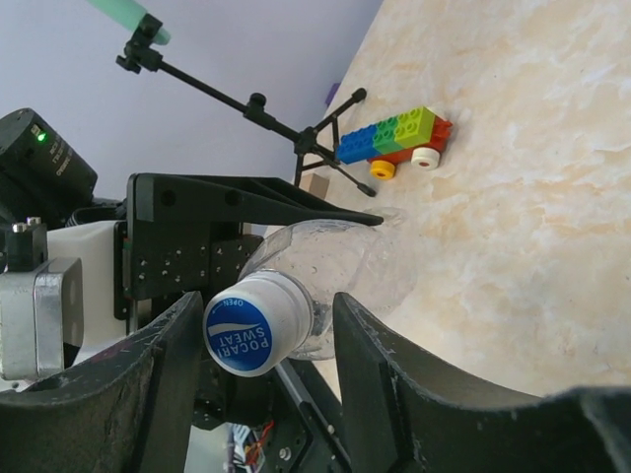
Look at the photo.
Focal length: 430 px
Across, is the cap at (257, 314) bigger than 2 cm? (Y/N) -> Y
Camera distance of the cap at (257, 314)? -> 0.132 m
